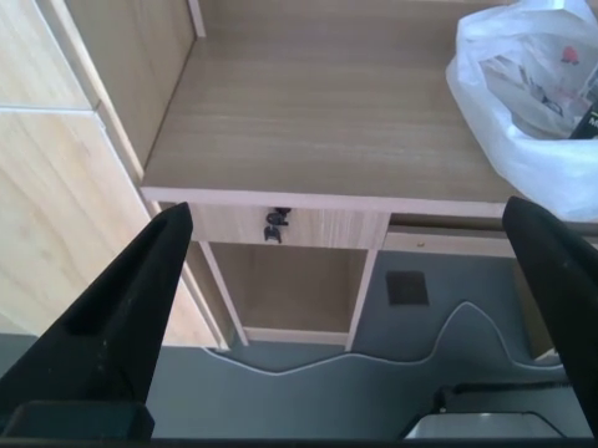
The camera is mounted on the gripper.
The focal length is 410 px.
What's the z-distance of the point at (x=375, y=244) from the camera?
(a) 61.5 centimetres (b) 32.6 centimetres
(a) 61.5 centimetres
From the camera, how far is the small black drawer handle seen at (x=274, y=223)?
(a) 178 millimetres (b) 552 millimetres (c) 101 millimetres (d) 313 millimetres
(b) 552 millimetres
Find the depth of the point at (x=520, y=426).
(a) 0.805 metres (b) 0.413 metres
(a) 0.805 metres
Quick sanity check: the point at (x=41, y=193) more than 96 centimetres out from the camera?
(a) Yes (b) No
(b) No
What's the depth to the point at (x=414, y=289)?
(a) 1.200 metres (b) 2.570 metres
(a) 1.200 metres
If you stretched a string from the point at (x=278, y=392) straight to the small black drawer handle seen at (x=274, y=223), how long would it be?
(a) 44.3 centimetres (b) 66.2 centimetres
(b) 66.2 centimetres
